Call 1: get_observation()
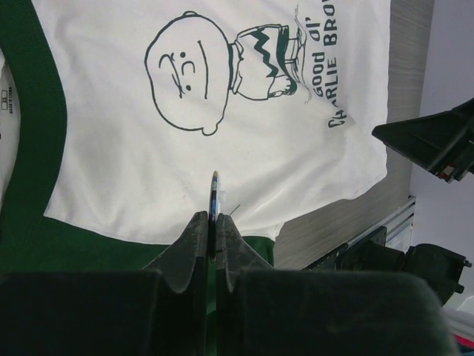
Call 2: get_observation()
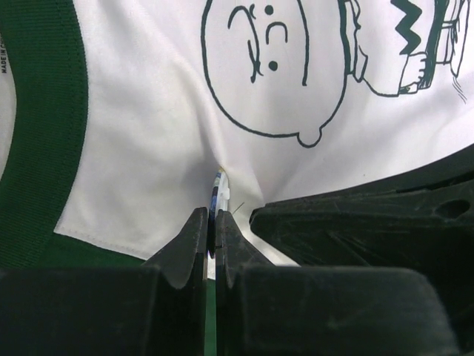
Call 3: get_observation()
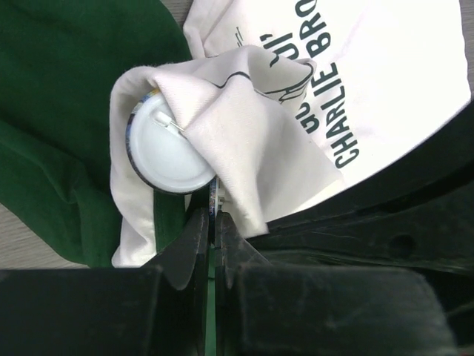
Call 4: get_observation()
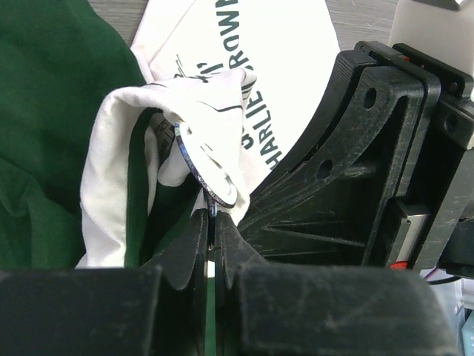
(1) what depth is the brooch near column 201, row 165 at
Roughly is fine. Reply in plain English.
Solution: The brooch near column 201, row 165 is at a depth of 13 cm.
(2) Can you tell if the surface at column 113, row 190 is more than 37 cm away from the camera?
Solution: no
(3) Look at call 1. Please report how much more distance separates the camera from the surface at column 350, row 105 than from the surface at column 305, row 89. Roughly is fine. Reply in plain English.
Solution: The depth gap between the surface at column 305, row 89 and the farther surface at column 350, row 105 is 9 cm.
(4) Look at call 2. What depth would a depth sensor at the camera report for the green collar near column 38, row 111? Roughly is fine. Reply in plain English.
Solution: The distance from the camera to the green collar near column 38, row 111 is 11 cm.
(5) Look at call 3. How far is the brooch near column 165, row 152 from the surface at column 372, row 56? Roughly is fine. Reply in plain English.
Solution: The distance of the brooch near column 165, row 152 from the surface at column 372, row 56 is about 28 cm.
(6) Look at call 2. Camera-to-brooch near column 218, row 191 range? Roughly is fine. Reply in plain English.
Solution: The distance from the camera to the brooch near column 218, row 191 is 15 cm.
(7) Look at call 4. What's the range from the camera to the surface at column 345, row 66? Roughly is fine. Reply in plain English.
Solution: The depth of the surface at column 345, row 66 is 14 cm.
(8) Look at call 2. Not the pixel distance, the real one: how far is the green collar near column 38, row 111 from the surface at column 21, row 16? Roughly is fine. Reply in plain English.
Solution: The green collar near column 38, row 111 and the surface at column 21, row 16 are 3 cm apart.
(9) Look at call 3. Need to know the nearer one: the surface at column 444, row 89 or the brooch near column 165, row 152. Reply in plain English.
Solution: Checking the surface at column 444, row 89 against the brooch near column 165, row 152, the one with less depth is the brooch near column 165, row 152.
